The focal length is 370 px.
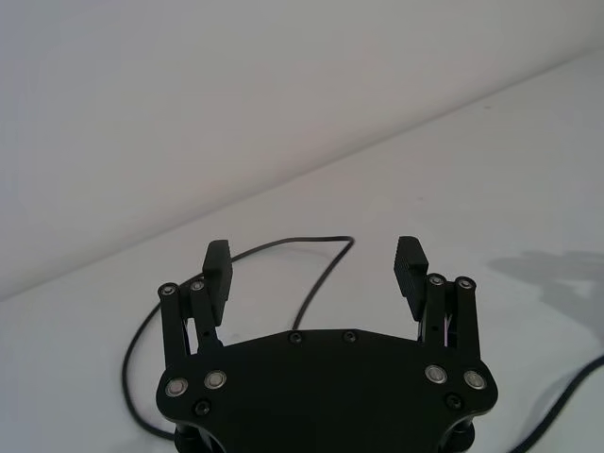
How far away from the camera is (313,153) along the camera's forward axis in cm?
60.3

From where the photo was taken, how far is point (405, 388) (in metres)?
0.103

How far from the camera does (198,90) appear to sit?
0.475 metres

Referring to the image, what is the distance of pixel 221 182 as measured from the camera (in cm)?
54.5

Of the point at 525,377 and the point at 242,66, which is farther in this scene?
the point at 242,66

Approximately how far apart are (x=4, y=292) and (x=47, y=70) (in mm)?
278

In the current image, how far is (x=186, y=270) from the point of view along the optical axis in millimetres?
467

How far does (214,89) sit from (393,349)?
44.9cm

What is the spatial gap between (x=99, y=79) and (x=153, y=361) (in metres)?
0.313

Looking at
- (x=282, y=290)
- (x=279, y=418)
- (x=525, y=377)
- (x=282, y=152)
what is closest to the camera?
(x=279, y=418)

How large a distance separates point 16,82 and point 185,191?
21.8cm

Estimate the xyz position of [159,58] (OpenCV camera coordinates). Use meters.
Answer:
(-0.168, -0.189, 0.431)

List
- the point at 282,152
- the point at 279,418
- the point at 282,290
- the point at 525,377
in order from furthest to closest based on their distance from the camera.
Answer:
the point at 282,152
the point at 282,290
the point at 525,377
the point at 279,418

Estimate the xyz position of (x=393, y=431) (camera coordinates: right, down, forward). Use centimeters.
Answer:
(2.3, 5.3, 9.3)

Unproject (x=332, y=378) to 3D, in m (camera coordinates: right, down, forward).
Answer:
(0.008, 0.045, 0.106)

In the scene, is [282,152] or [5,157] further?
[282,152]

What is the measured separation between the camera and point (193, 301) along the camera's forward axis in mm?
151

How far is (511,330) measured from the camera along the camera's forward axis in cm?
31.8

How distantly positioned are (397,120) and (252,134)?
0.274 meters

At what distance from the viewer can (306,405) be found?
10.0 cm

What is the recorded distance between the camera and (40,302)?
456mm

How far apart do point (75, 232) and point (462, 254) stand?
18.54 inches

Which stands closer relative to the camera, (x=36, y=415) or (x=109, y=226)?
(x=36, y=415)
